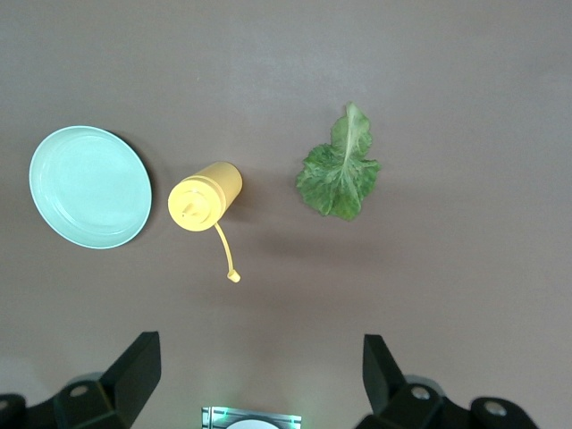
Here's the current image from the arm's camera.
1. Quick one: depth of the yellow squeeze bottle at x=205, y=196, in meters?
0.391 m from the camera.
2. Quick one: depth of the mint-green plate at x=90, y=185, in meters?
0.564 m from the camera.
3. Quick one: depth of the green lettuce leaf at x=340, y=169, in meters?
0.524 m from the camera.
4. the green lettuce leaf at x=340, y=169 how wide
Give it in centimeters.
Roughly 14.1 cm.
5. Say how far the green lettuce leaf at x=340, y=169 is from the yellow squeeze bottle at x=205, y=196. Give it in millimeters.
approx 223 mm
